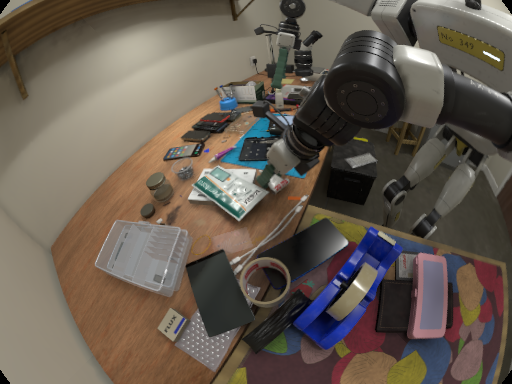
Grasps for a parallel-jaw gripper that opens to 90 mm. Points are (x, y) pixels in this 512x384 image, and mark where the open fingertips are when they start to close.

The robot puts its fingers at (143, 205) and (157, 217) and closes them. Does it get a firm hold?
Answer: Yes

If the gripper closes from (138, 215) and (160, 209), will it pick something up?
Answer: Yes

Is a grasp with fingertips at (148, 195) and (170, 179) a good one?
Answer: Yes

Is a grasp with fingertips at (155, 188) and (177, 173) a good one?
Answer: No

